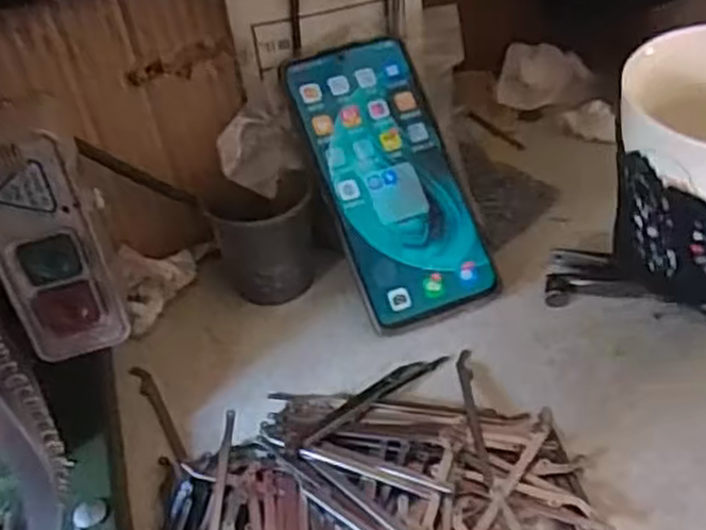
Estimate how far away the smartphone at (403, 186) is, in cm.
44.3
